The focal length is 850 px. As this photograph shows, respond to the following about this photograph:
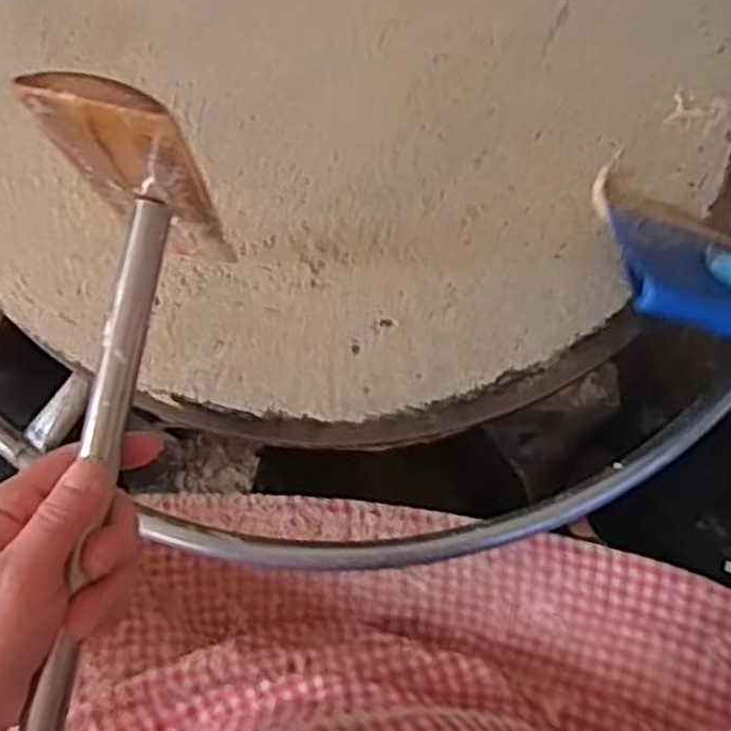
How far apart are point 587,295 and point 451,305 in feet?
0.272

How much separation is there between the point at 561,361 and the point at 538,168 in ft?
0.413

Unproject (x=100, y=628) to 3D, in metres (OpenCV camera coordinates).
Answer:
(-0.113, 0.108, 0.366)

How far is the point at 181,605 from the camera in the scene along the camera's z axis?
0.615 metres

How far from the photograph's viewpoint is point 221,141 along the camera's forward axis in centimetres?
54.3

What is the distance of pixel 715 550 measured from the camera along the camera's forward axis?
22.94 inches

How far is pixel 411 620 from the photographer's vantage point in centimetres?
64.0

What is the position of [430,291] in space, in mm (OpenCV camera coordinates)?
(39, -50, 526)

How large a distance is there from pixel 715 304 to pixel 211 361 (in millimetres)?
286

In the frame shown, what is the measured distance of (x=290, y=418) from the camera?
50.8 cm

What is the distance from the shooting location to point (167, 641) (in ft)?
1.903

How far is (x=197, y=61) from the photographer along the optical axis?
557 mm

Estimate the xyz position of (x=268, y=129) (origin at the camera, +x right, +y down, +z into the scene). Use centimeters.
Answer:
(-6.6, -16.0, 54.7)

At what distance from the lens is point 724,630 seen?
55.9 centimetres

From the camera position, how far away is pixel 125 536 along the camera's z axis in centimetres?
37.0

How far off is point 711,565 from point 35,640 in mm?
429

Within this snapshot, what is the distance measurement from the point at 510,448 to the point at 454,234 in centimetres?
52.2
